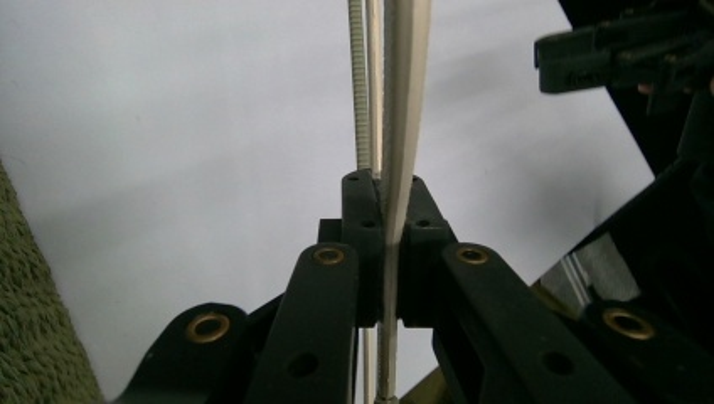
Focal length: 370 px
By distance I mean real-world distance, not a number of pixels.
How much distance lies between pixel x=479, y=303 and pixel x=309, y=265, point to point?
32 mm

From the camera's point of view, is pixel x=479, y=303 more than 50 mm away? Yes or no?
yes

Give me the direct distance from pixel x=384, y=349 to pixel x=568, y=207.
399 mm

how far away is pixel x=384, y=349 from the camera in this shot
95 mm

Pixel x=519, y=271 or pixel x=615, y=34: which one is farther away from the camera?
pixel x=519, y=271

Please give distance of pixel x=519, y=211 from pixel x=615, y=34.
182 mm

